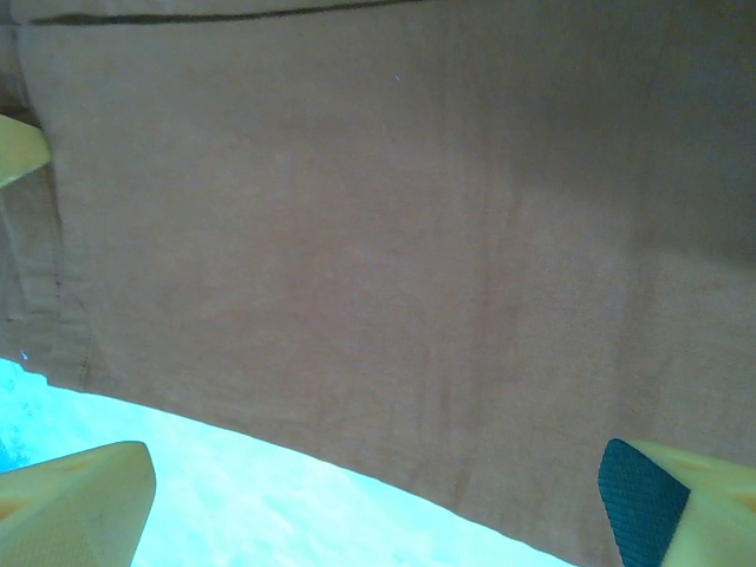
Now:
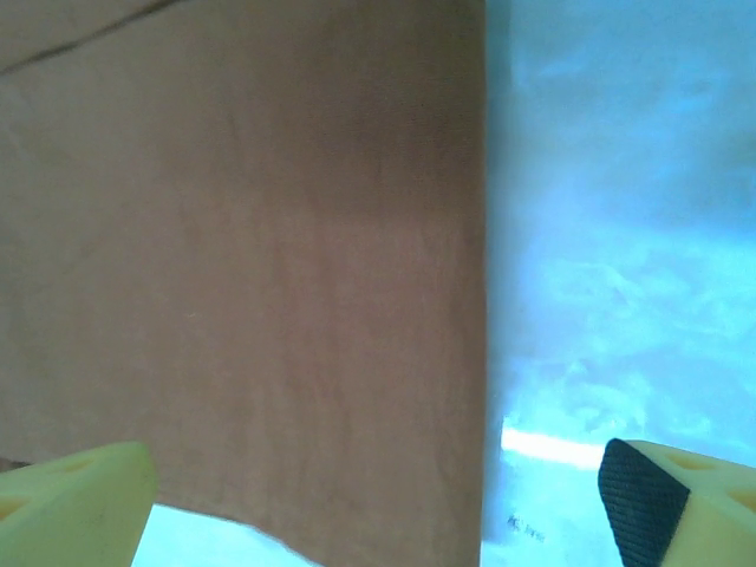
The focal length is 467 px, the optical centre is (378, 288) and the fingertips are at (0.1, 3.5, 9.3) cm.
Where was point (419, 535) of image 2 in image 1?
[555, 500]
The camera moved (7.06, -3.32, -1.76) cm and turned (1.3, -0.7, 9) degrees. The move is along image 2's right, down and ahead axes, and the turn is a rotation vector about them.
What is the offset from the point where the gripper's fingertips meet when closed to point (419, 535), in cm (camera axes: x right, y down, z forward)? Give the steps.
Match in image 1: (555, 500)
Lens distortion: small
Without the rotation = (555, 500) rotated by (-1.3, 0.7, -9) degrees = (596, 483)
Disparity in x = 596 - 419 = 177 px
Pixels from centre = 596 - 378 = 218 px
Depth = (focal length × move right - pixels from centre × move ahead) / disparity = (467 × 7.06 - 218 × (-1.76)) / 177 = (3297.02 - (-383.68)) / 177 = 3680.7 / 177 = 20.8 cm
Right of the camera = (x - centre x) × depth / focal length = (419 - 378) × 20.8 / 467 = 1.8 cm
Down from the camera = (y - centre y) × depth / focal length = (535 - 288) × 20.8 / 467 = 11.0 cm
From the fingertips = (right, down, depth) - fingertips = (1.8, 11.0, 20.8) - (0.1, 3.5, 9.3) = (1.7, 7.5, 11.5) cm
Would the fingertips close on that exact spot? no
